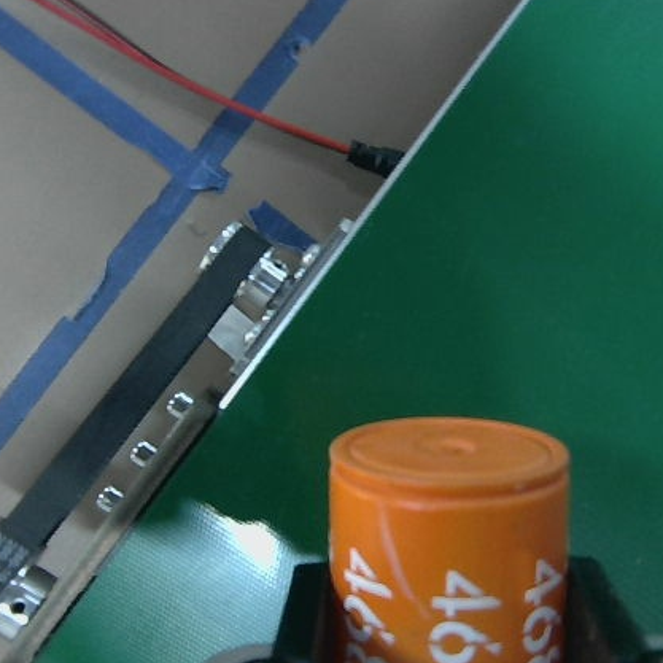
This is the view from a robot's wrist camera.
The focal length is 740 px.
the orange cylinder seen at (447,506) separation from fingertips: 4.2 centimetres
